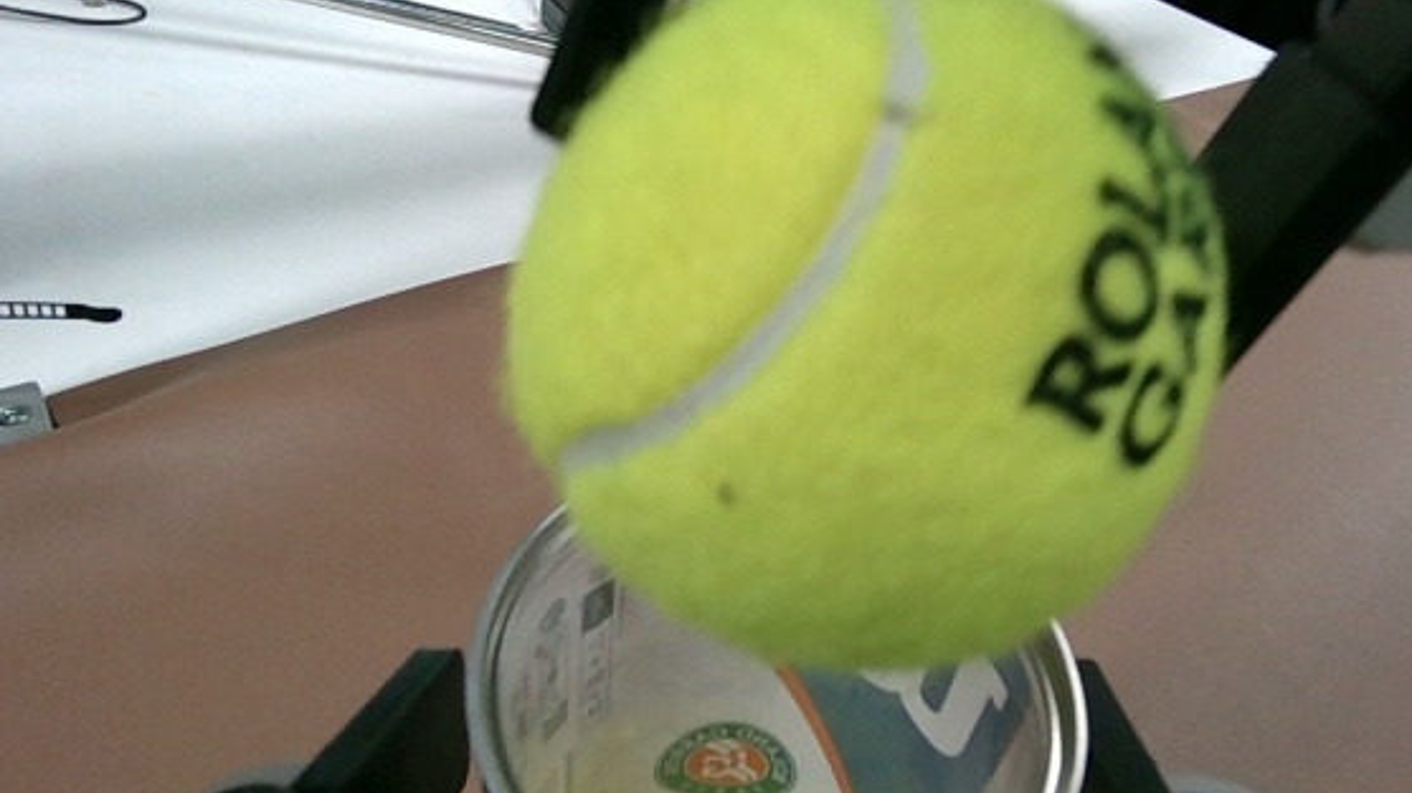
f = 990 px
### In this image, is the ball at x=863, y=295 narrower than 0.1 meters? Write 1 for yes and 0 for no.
1

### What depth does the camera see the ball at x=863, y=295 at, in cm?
7.9 centimeters

